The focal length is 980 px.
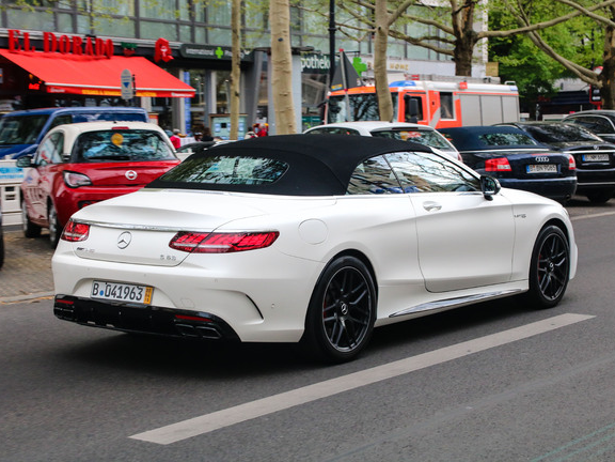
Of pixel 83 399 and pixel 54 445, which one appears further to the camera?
pixel 83 399

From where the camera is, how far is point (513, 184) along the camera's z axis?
1574 centimetres

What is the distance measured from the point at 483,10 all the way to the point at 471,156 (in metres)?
21.0

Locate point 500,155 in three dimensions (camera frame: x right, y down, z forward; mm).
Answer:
(3177, -1241, 16170)

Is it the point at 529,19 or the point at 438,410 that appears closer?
the point at 438,410

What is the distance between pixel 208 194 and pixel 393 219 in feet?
4.02

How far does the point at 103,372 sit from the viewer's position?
19.3ft

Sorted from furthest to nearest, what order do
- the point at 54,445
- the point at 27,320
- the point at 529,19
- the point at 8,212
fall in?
the point at 529,19, the point at 8,212, the point at 27,320, the point at 54,445

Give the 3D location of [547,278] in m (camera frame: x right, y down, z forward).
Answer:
(1.95, 0.39, 8.00)

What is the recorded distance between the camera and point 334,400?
17.0ft

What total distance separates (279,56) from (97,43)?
1754 centimetres

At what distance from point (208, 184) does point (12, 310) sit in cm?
302

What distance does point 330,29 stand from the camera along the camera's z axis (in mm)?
28112

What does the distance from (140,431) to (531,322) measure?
3.75 m

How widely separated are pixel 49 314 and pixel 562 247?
14.1ft

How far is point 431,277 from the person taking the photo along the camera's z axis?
6.71 meters

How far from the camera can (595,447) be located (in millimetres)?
4392

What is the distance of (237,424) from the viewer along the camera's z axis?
188 inches

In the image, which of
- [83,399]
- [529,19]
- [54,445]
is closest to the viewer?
[54,445]

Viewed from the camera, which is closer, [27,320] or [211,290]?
[211,290]

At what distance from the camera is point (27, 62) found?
1126 inches

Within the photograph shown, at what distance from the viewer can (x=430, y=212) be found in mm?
6762

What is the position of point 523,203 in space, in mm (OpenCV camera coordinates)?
(1710, -215, 7758)
